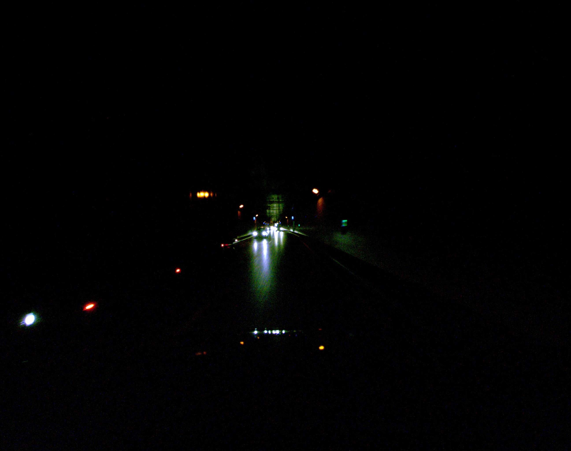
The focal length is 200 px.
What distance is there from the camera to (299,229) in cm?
3535

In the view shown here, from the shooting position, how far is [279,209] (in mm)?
35584

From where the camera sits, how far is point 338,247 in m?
10.7

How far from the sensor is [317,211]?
57.6ft

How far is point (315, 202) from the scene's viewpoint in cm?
1891

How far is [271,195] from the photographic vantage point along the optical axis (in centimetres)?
1924

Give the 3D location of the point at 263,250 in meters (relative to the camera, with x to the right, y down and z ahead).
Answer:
(-1.55, 1.57, 13.62)

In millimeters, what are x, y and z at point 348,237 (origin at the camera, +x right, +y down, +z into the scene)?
(2785, 430, 9052)

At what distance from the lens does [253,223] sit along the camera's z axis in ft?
140

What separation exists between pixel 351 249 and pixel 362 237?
4.85 ft

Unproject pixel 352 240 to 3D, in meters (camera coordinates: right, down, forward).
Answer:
(2.79, 0.53, 8.47)

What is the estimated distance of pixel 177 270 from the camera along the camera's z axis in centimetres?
403

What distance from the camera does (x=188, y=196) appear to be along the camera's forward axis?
14.7ft

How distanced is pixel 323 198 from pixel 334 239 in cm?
418
